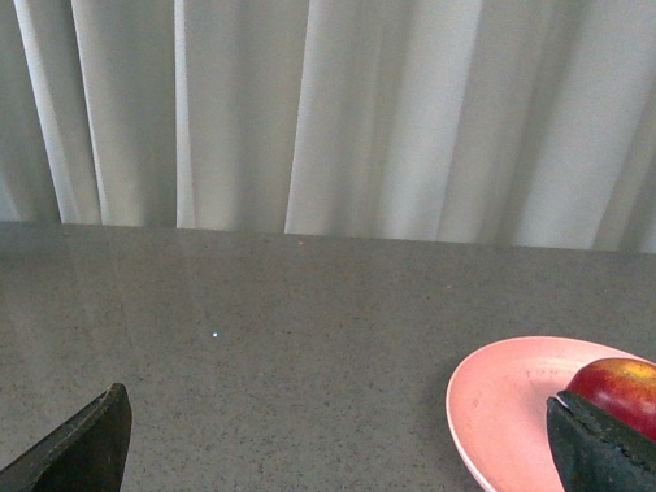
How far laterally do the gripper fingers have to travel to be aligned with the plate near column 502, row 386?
182 millimetres to the right, roughly.
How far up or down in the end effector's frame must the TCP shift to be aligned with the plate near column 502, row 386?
Shift 227 millimetres down.
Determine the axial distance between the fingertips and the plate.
Roughly 278 millimetres ahead of the tips.
